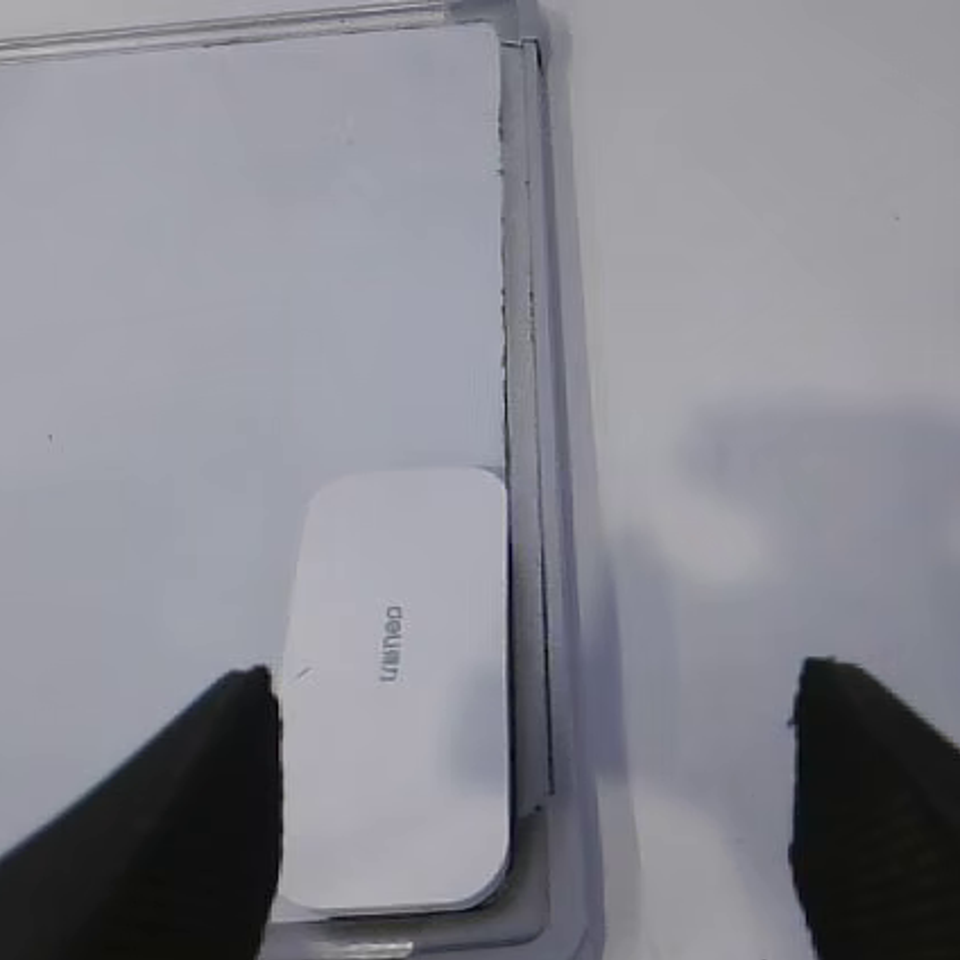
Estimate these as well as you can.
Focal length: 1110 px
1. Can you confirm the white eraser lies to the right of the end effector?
No
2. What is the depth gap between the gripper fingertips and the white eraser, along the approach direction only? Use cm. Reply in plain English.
Looks like 15.2 cm.
